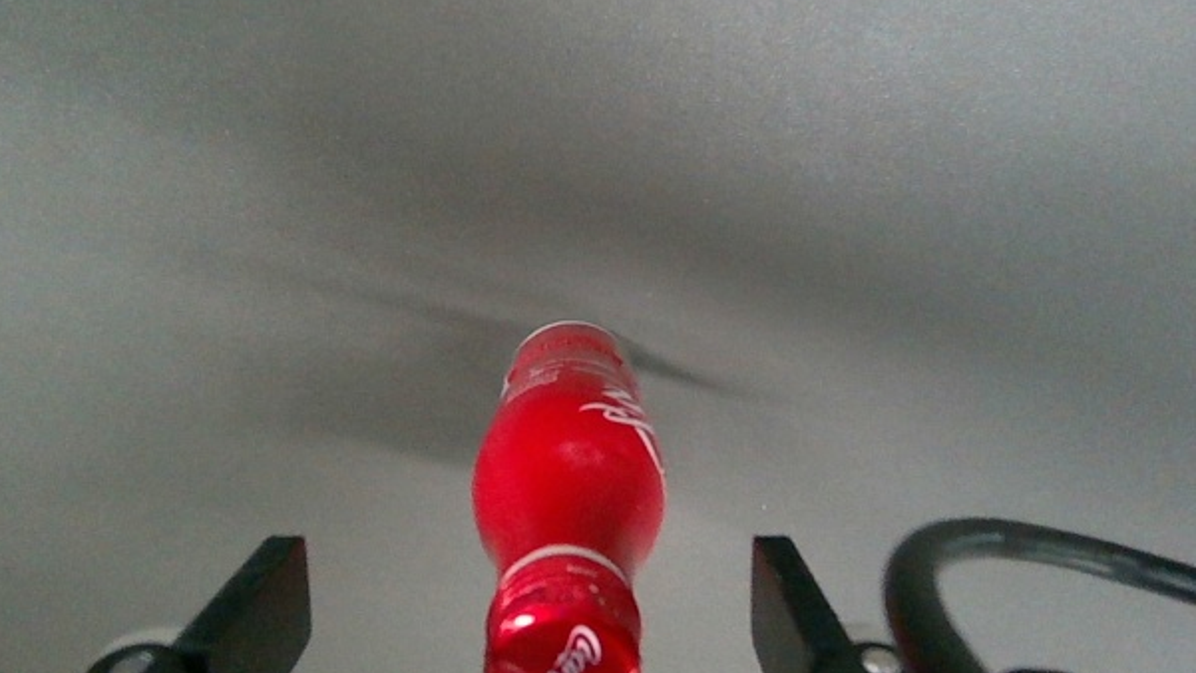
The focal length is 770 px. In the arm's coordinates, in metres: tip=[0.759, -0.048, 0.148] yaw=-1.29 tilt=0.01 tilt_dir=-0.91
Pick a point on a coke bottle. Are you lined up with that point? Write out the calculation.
Coke bottle: at (568, 496)
Going straight down, the gripper lands at: (520, 551)
Offset right in the picture ≈ 0.009 m
Offset up in the picture ≈ 0.008 m
Picture right, in the arm's axes = (cos(yaw), sin(yaw)) = (cos(-1.29), sin(-1.29)) = (0.277, -0.961)
Picture up, in the arm's axes = (-sin(yaw), cos(yaw)) = (0.961, 0.277)
Move = offset right × picture right + offset up × picture up = 0.009 × (0.277, -0.961) + 0.008 × (0.961, 0.277) = (0.010, -0.006) m
New position = tip + move = (0.759, -0.048) + (0.010, -0.006) = (0.769, -0.054) m
Distance to move = √(0.010² + (-0.006)²) = 0.012 m
Lined up (within 0.02 m)? 0.012 < 0.02, so yes
